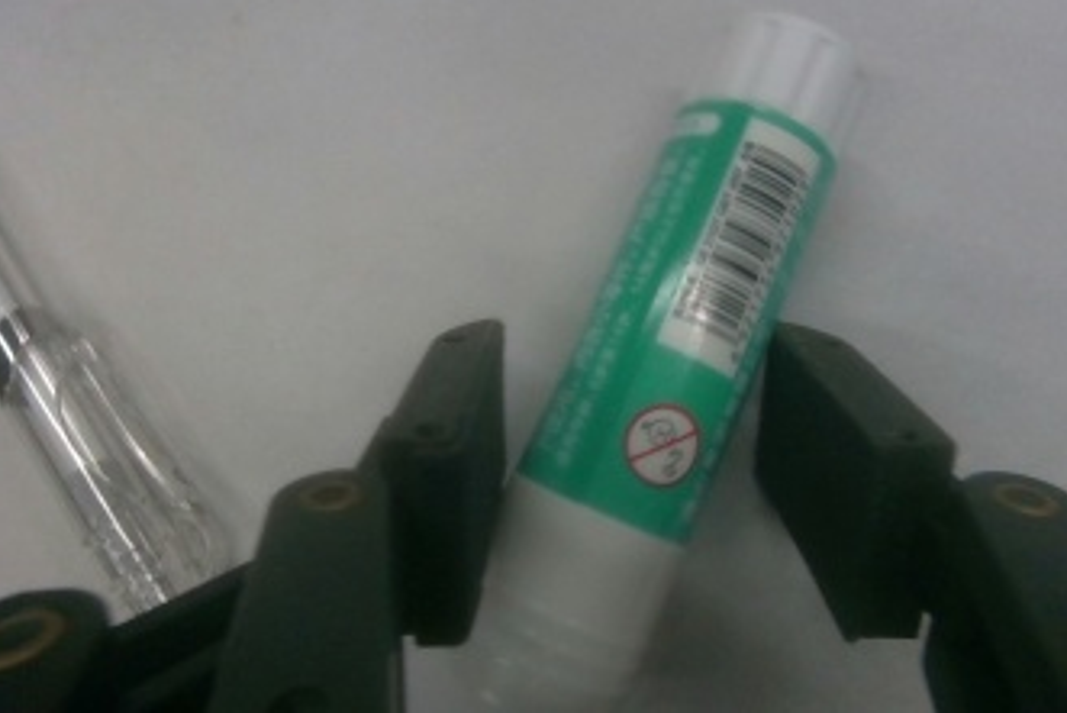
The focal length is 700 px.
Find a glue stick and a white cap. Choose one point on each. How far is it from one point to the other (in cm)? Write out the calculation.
Glue stick: pixel (610, 479), depth ≈ 8.8 cm
White cap: pixel (784, 66), depth ≈ 9.9 cm
Difference in the image plane ≈ 6.1 cm
Depth difference = 9.9 - 8.8 = 1.1 cm
Straight-line distance = sqrt(difference in the image plane^2 + depth difference^2) = sqrt(6.1^2 + 1.1^2) = 6.2 cm
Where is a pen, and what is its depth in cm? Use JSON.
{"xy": [149, 527], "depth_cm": 10.5}
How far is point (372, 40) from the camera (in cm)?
12.4
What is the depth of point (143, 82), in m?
0.125
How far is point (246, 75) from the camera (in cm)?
12.4
